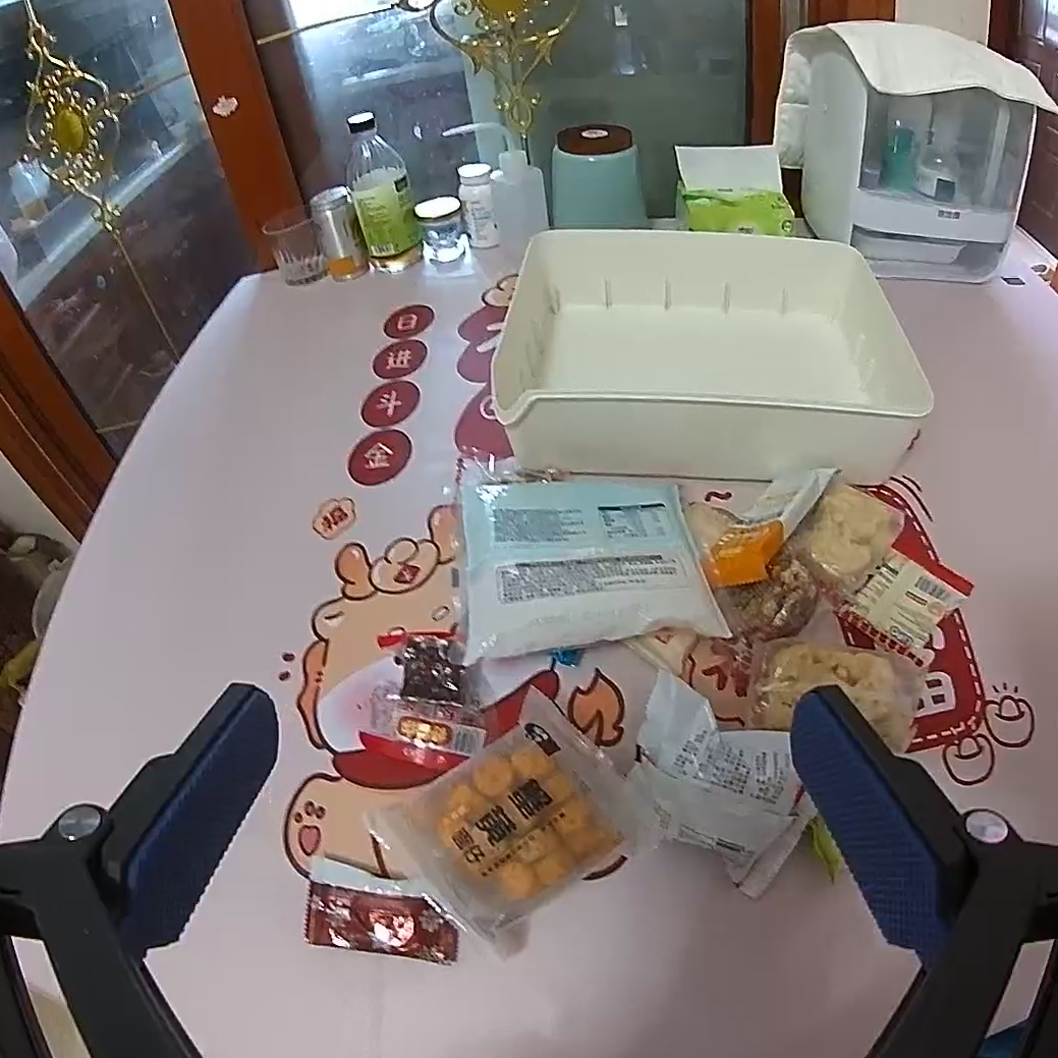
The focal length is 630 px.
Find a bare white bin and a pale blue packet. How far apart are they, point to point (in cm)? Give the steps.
Bare white bin: pixel (710, 422), depth: about 39.7 cm
Pale blue packet: pixel (578, 562), depth: about 35.6 cm
Gap across the image: about 12.6 cm
Depth gap = 39.7 - 35.6 = 4.1 cm
Total distance = sqrt(gap across the image^2 + depth gap^2) = sqrt(12.6^2 + 4.1^2) = 13.3 cm
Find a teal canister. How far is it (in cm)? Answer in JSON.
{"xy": [597, 176], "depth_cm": 60.8}
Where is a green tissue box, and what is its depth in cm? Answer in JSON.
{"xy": [735, 207], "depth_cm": 61.2}
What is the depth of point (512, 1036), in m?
0.237
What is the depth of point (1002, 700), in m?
0.306
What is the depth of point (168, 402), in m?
0.611
